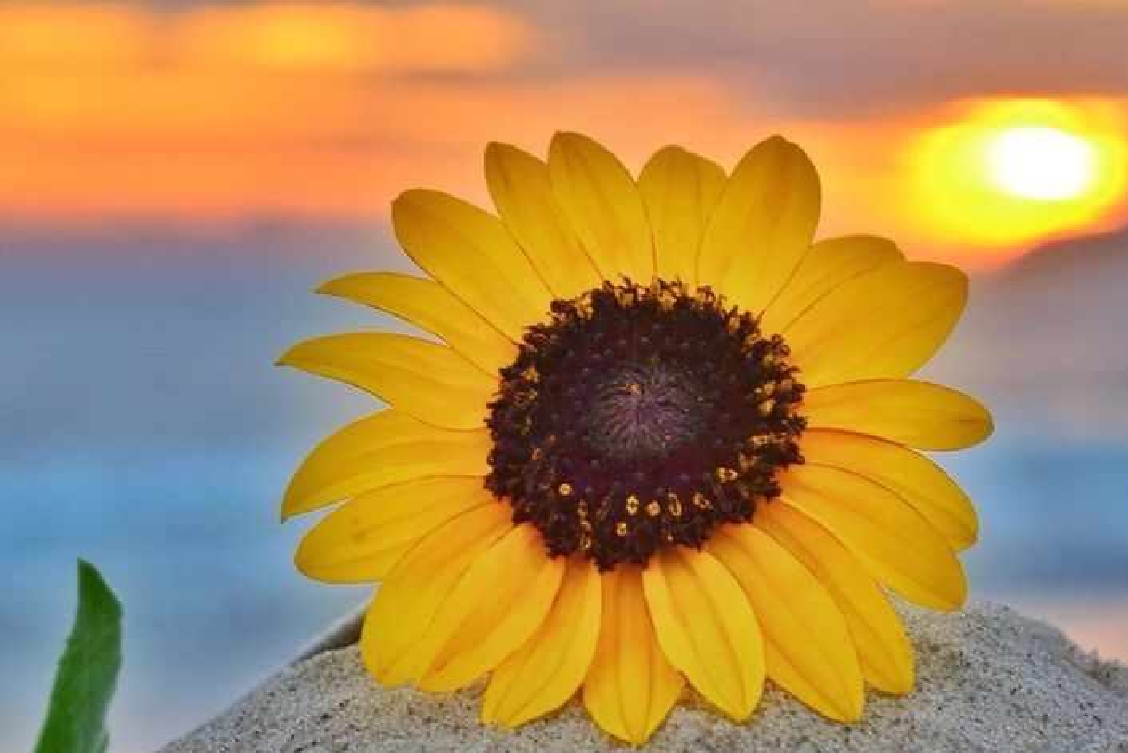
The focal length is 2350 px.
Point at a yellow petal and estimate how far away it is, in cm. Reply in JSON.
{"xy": [401, 374], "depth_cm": 26.7}
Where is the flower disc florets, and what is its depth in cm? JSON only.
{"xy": [641, 421], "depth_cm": 25.9}
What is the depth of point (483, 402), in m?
0.267
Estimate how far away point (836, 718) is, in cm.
25.1
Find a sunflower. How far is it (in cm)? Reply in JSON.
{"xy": [641, 445], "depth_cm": 25.8}
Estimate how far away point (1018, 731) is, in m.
0.256
